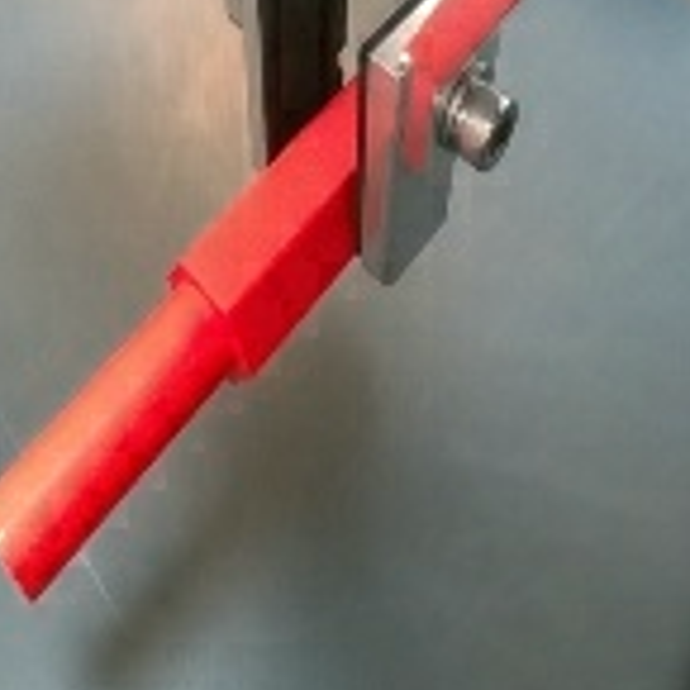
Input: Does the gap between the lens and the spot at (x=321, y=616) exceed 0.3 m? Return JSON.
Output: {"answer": false}
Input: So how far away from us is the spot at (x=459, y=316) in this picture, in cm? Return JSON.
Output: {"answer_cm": 19.4}
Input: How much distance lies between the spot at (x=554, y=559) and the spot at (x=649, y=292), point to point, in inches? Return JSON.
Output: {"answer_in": 2.6}
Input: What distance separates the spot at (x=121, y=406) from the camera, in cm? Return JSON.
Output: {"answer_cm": 13.4}
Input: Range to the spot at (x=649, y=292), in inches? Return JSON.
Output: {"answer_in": 7.9}
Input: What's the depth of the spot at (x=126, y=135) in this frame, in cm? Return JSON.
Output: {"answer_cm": 21.3}
